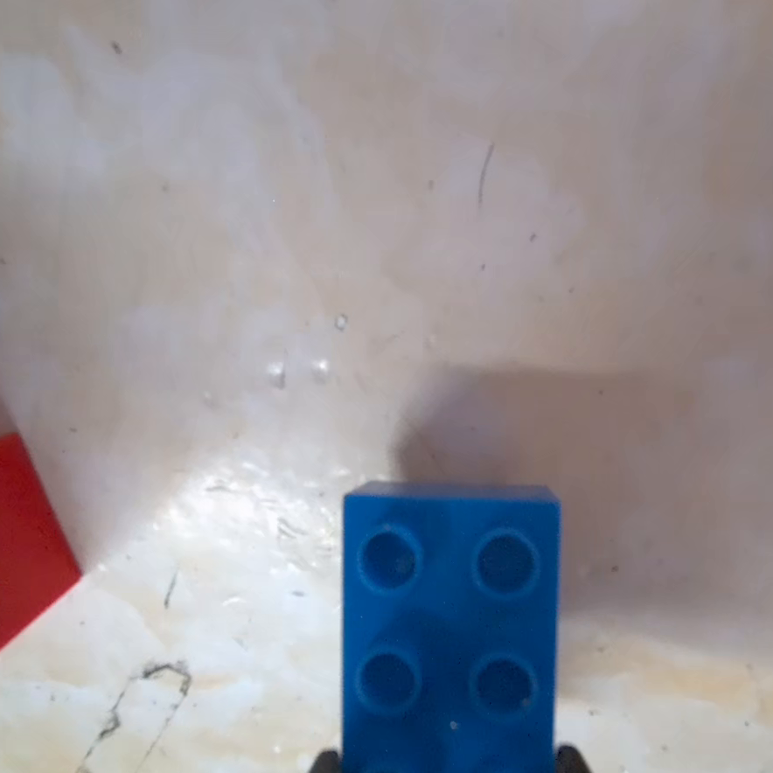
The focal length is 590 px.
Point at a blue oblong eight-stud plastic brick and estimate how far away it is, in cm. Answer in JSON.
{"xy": [449, 629], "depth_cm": 8.3}
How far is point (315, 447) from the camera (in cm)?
11.0
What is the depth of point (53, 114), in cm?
9.5
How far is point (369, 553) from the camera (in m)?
0.08
